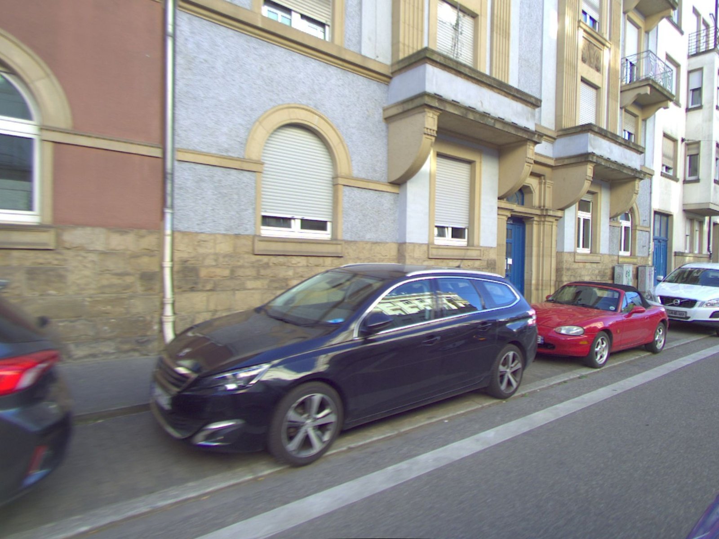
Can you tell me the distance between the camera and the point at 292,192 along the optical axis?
7872 millimetres

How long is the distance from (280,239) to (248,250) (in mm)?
584

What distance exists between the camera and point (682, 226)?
19461mm

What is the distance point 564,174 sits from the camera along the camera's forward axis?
12545 millimetres

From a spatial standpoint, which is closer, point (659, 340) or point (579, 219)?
point (659, 340)

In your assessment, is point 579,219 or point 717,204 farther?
point 717,204

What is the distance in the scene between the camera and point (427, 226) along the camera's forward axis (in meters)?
9.32

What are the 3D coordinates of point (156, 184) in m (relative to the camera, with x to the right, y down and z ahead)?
(-2.84, -1.16, 6.43)

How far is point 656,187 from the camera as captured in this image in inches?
689

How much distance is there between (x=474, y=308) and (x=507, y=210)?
713 cm

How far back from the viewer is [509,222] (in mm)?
12407

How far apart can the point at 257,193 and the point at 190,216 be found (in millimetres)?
1105

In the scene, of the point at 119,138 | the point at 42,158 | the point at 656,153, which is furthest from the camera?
the point at 656,153

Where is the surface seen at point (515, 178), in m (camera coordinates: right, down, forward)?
(3.72, -2.09, 10.41)

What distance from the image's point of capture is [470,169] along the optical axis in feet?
34.1

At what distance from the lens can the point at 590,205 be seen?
14375 mm

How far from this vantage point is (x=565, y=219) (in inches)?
505

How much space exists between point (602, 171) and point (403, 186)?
839 cm

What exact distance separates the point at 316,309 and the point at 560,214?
33.5ft

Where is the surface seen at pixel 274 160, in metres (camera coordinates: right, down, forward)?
(-1.44, -1.79, 7.68)

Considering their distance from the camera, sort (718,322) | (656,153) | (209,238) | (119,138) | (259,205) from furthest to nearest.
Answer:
(656,153) > (718,322) > (259,205) > (209,238) > (119,138)

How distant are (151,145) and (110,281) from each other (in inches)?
73.8

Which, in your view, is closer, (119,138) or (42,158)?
(42,158)
